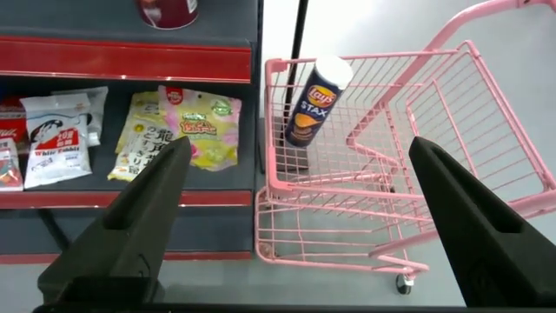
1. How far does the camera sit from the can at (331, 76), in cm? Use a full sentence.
Seen from the camera, the can at (331, 76) lies at a depth of 47.5 cm.
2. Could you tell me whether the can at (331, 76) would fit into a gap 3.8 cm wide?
nope
